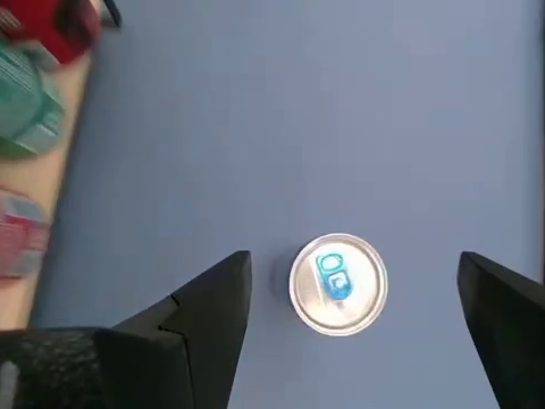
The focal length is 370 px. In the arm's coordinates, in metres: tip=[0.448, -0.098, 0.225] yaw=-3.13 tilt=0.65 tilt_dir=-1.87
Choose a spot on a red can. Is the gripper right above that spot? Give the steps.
Red can: at (3, 226)
Where the gripper would land: (309, 281)
Gap right in the picture ≈ -0.159 m
Gap up in the picture ≈ 0.027 m
Picture right, in the arm's axes = (cos(yaw), sin(yaw)) = (cos(-3.13), sin(-3.13)) = (-1.000, -0.012)
Picture up, in the arm's axes = (-sin(yaw), cos(yaw)) = (0.012, -1.000)
Move = gap right × picture right + gap up × picture up = -0.159 × (-1.000, -0.012) + 0.027 × (0.012, -1.000) = (0.159, -0.025) m
New position = tip + move = (0.448, -0.098) + (0.159, -0.025) = (0.607, -0.123) m
Distance to move = √(0.159² + (-0.025)²) = 0.161 m
Lined up (within 0.02 m)? 0.161 ≥ 0.02, so no
